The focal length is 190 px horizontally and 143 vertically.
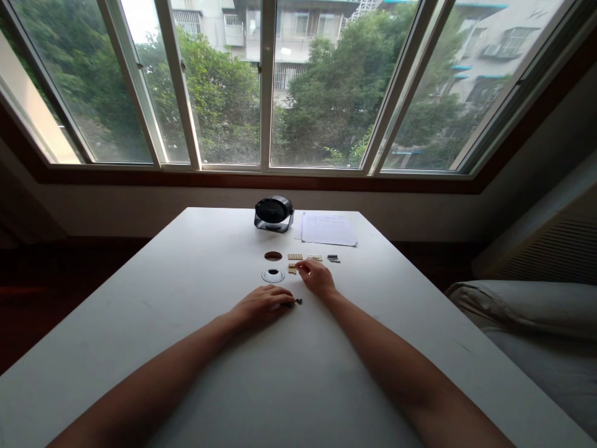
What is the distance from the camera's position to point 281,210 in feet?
2.409

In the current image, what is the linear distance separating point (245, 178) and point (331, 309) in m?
1.306

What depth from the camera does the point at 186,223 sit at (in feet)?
2.615

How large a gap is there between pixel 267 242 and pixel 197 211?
0.489 metres

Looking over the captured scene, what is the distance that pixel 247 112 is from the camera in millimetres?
6751

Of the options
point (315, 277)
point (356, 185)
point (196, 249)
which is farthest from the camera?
point (356, 185)

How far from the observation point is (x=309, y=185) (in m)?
1.658

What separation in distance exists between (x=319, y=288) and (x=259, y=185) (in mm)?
1280

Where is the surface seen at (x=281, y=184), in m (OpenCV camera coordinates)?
(-0.145, -0.431, 1.576)

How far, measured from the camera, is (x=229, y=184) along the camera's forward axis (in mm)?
1466

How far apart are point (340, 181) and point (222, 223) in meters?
1.114

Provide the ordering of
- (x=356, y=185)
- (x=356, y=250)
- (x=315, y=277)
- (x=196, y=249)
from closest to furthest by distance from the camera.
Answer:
(x=315, y=277) < (x=196, y=249) < (x=356, y=250) < (x=356, y=185)

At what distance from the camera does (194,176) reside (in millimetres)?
1349

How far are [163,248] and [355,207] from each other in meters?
1.788

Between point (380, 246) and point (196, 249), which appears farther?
point (380, 246)

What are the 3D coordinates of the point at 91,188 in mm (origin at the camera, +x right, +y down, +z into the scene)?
(-1594, -362, 1279)

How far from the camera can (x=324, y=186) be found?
1718 mm

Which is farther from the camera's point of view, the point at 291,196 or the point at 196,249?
the point at 291,196

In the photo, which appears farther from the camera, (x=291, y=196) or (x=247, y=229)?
(x=291, y=196)

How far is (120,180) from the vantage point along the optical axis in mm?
1268

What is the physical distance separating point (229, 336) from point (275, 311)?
0.389 feet

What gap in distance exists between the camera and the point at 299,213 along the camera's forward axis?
0.979 meters

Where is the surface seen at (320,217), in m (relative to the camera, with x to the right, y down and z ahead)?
(0.103, -0.041, 0.966)
